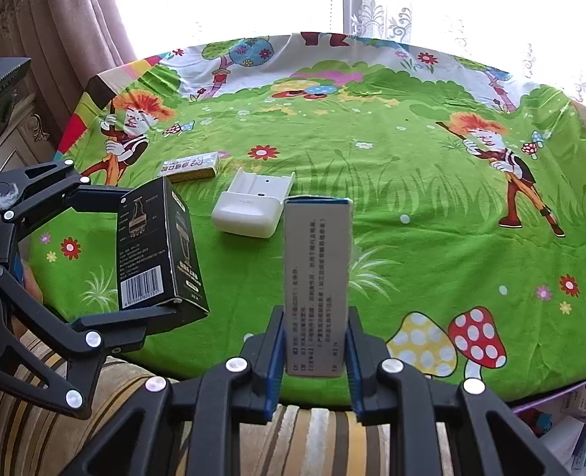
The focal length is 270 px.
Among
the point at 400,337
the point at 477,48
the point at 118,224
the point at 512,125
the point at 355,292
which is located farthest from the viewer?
the point at 477,48

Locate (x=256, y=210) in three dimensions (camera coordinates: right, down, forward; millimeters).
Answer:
(-33, -24, 241)

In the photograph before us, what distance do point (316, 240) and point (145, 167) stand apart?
13.91 inches

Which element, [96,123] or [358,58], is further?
[358,58]

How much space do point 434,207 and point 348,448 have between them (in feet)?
0.76

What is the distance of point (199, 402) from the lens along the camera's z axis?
61 millimetres

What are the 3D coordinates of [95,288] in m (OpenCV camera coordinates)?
(-0.221, 0.055, 0.241)

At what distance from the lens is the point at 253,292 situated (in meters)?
0.22

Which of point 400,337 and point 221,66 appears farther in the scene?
point 221,66

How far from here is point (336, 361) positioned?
3.88 inches

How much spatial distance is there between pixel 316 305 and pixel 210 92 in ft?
1.73

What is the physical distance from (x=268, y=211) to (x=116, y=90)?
0.42 metres

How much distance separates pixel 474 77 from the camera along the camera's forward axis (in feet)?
1.32

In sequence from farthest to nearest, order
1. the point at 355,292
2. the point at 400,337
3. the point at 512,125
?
1. the point at 512,125
2. the point at 355,292
3. the point at 400,337

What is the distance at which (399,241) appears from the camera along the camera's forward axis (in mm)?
233

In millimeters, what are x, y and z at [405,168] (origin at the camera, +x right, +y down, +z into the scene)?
(128, -82, 288)

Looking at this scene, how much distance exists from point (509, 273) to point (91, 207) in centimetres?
34.6

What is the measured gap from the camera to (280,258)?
0.781ft

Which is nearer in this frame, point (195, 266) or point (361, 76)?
point (195, 266)

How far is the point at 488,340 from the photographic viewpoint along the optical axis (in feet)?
0.56

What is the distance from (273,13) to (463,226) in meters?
0.65

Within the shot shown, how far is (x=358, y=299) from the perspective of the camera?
0.684 ft

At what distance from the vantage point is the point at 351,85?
1.407ft
